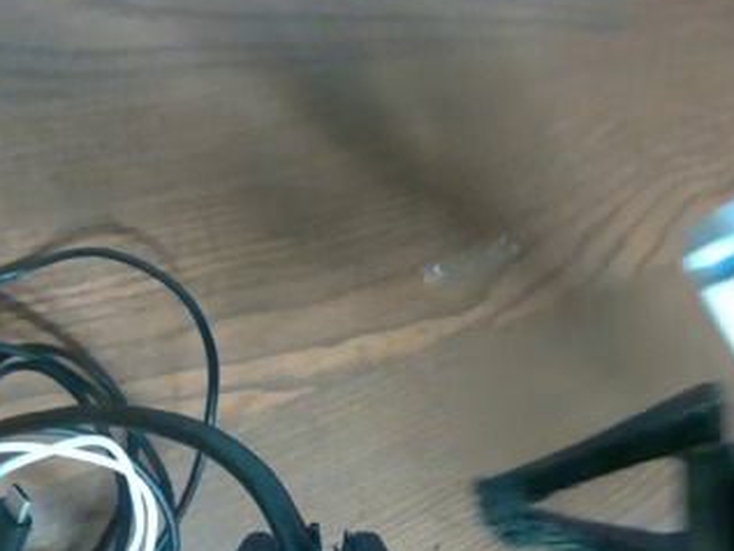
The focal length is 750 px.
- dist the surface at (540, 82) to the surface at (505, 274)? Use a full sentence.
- Measured point to point, the surface at (540, 82) and the surface at (505, 274) are 6.4 inches apart.
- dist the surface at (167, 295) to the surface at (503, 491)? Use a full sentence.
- Measured point to point, the surface at (167, 295) and the surface at (503, 491) are 8.8 inches apart.
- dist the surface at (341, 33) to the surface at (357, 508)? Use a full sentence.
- Measured point to point, the surface at (341, 33) and the surface at (357, 508) are 11.7 inches apart.
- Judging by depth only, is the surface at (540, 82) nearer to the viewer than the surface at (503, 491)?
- no
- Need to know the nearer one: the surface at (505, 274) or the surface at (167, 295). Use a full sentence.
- Depth-wise, of the surface at (505, 274) and the surface at (167, 295), the nearer is the surface at (167, 295).
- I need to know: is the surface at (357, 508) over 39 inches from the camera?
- no
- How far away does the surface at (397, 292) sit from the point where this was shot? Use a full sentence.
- The distance between the lens and the surface at (397, 292) is 18.3 inches.
